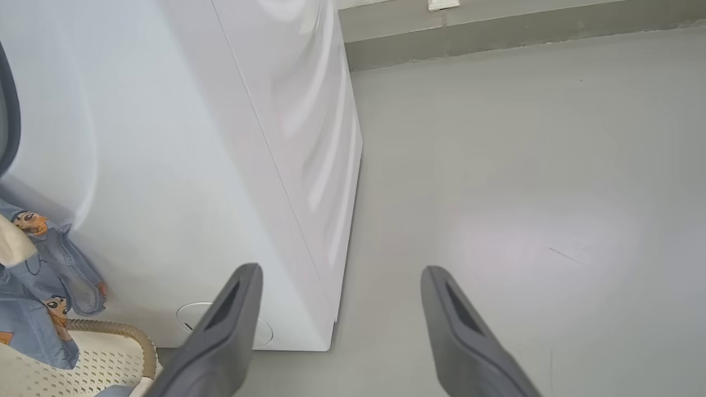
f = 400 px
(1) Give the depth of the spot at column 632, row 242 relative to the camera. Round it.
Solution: The depth is 47 cm.
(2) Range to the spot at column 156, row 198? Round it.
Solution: Somewhere near 28 cm.
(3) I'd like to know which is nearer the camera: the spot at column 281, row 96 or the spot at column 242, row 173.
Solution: It looks like the spot at column 242, row 173 is nearer.
